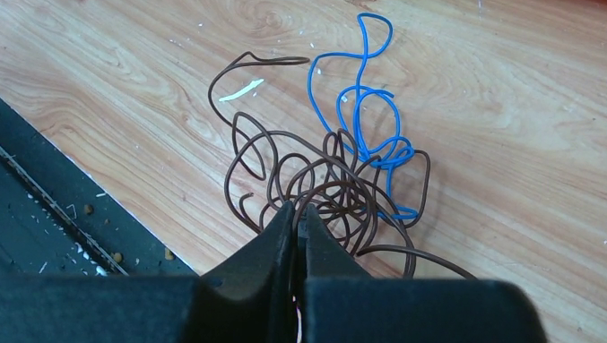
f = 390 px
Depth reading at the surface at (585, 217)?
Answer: 0.18m
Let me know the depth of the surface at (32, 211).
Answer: 0.29m
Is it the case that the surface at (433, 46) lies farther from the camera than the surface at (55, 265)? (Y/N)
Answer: N
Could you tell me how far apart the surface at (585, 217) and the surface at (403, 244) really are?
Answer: 0.09m
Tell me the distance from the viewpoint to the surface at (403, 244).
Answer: 0.20m
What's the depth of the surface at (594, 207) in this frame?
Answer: 0.18m
